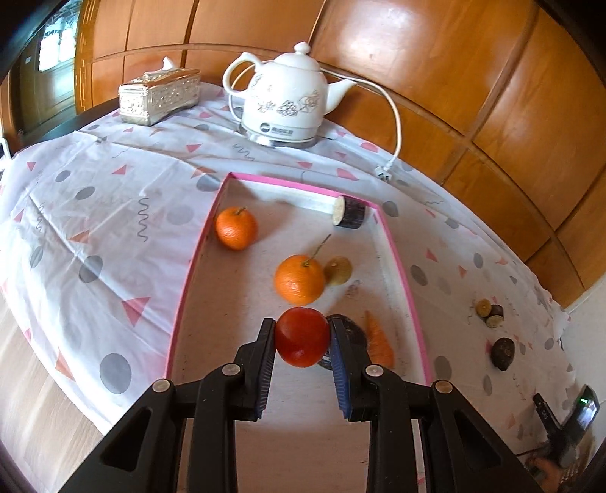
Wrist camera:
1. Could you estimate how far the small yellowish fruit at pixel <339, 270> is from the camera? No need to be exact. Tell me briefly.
20 cm, roughly.
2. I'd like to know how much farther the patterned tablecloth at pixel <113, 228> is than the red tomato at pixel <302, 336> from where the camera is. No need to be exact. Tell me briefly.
Around 8 cm deeper.
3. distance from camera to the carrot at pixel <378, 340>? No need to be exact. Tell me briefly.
Looks like 18 cm.
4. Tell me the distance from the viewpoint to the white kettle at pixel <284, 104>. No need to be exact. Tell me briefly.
30 cm, roughly.
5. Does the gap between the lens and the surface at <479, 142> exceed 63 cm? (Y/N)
N
